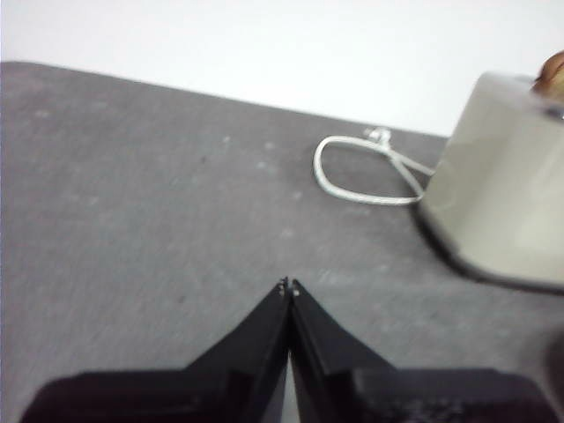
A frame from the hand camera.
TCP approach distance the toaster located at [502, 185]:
23.5 cm.
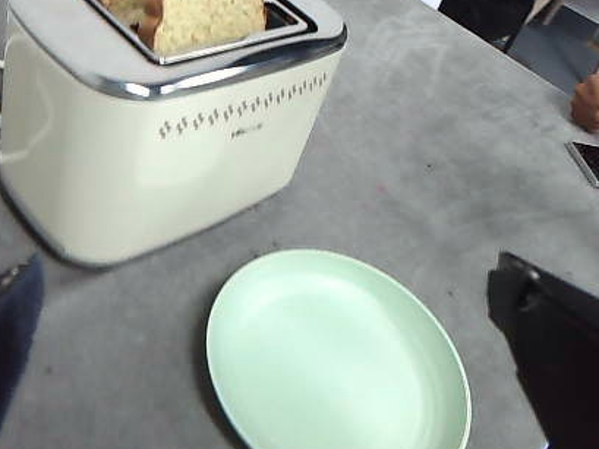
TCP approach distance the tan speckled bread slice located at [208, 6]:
34.9 cm.
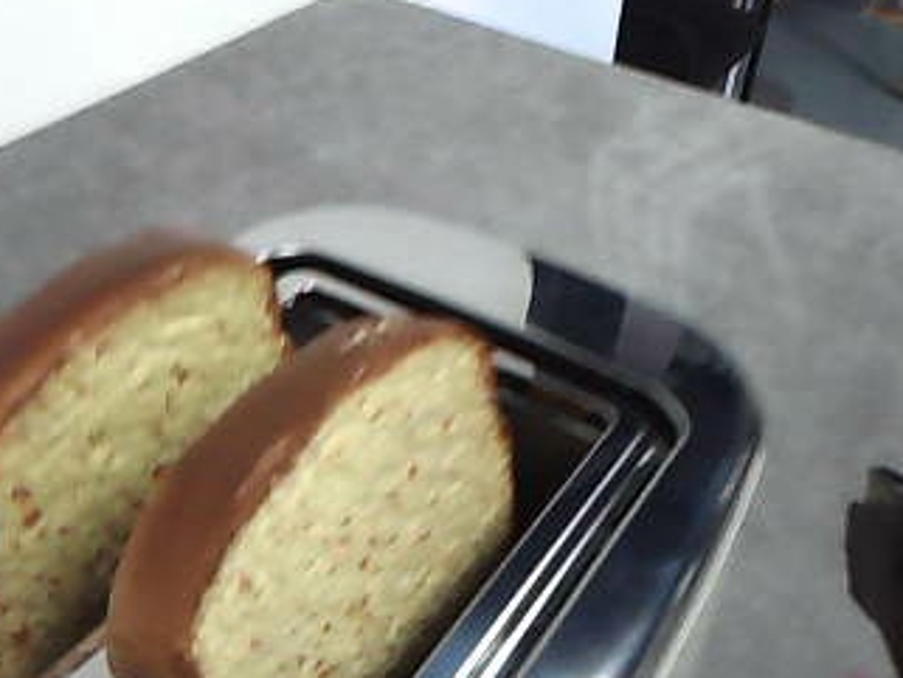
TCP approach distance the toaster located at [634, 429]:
14.8 cm.
